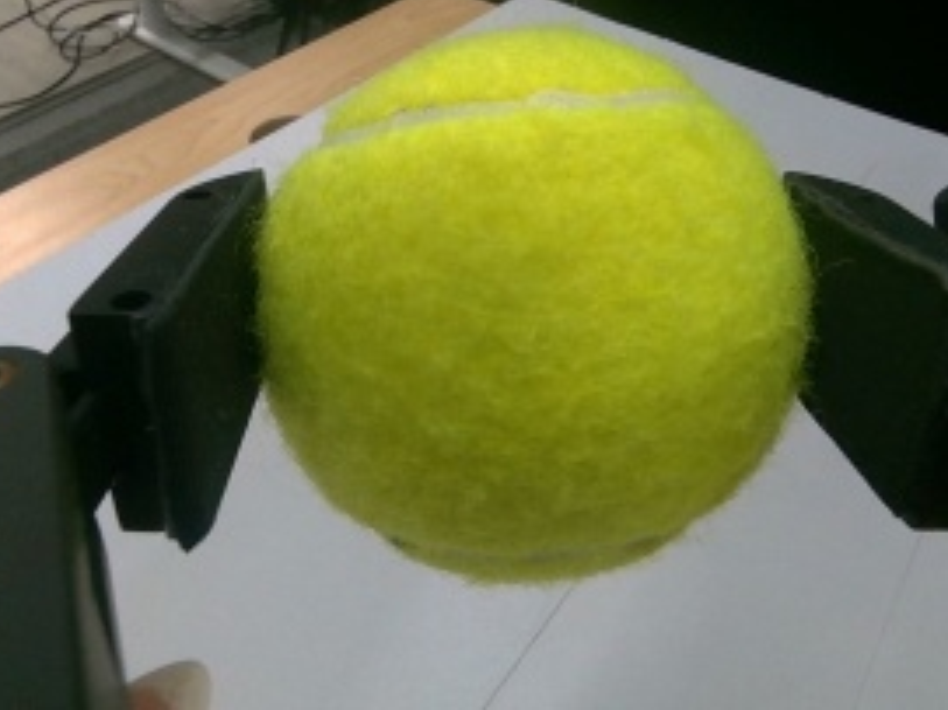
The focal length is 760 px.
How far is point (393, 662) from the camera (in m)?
0.247
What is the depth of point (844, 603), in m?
0.266
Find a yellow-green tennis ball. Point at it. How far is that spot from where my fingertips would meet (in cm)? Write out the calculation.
Where the fingertips would meet: pixel (504, 257), depth ≈ 10.8 cm
Yellow-green tennis ball: pixel (536, 285), depth ≈ 7.8 cm
Ahead = object depth - fingertip depth = 7.8 - 10.8 = -3.0 cm
Right of the fingertips ≈ 0.2 cm
Down from the fingertips ≈ 0.4 cm
Total distance = √(ahead² + right² + down²) = √((-3.0)² + 0.2² + 0.4²) = 3.0 cm
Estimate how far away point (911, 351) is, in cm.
8.3
